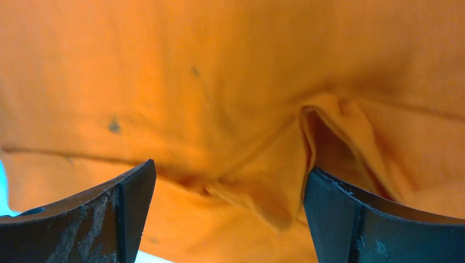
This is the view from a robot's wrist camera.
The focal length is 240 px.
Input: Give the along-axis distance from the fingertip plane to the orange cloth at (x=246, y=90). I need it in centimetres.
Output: 4.0 centimetres
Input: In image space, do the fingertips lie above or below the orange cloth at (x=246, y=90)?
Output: below
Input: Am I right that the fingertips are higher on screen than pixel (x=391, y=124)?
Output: no
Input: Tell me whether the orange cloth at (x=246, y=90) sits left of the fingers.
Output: no
